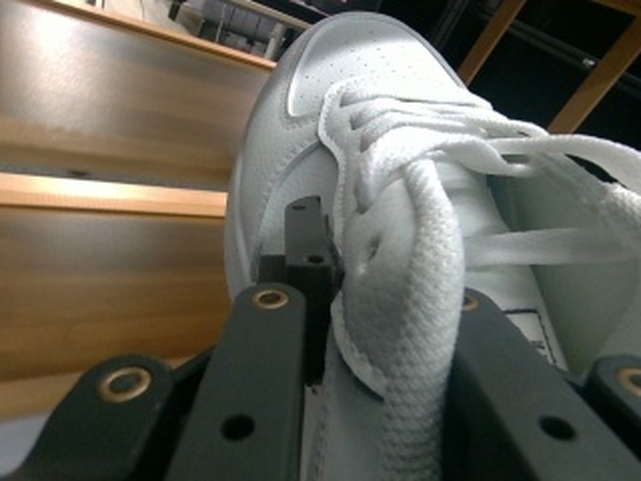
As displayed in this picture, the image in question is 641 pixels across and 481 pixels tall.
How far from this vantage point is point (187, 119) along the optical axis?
0.828 ft

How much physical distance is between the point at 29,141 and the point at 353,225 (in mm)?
146

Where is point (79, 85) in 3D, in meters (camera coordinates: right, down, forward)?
(-0.128, -0.083, 0.227)

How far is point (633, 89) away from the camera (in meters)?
1.00

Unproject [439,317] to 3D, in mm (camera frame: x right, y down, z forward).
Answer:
(19, 12, 71)

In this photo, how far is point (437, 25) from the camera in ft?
4.54

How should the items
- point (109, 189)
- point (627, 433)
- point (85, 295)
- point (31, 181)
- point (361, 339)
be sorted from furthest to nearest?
point (109, 189), point (31, 181), point (85, 295), point (361, 339), point (627, 433)

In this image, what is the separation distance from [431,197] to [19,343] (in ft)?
1.04

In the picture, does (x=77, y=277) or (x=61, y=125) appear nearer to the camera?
(x=61, y=125)

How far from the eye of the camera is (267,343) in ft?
0.21

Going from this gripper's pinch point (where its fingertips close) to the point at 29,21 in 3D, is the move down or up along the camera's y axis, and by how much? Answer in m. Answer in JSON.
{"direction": "up", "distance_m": 0.131}

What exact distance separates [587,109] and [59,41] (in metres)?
0.43

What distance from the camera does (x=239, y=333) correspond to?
0.223 ft

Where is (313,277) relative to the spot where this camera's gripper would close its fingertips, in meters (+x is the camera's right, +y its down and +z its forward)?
(-0.004, 0.012, -0.020)

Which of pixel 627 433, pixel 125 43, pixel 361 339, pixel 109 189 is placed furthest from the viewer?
pixel 109 189

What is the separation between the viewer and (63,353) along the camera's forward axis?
0.30m

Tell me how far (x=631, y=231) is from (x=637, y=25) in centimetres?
39.2

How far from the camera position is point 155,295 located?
1.240 feet

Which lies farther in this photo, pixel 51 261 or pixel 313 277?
pixel 51 261

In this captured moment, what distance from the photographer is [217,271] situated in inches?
17.17

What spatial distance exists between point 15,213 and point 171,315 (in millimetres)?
171

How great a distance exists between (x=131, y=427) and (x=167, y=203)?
468 millimetres

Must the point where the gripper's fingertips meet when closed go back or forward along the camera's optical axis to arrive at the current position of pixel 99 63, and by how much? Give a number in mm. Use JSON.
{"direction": "forward", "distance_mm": 154}

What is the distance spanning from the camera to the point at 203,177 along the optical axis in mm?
219

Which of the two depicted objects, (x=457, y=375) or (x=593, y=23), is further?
(x=593, y=23)

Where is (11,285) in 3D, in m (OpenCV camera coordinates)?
(-0.235, 0.034, 0.323)

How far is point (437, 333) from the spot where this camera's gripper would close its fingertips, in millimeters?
46
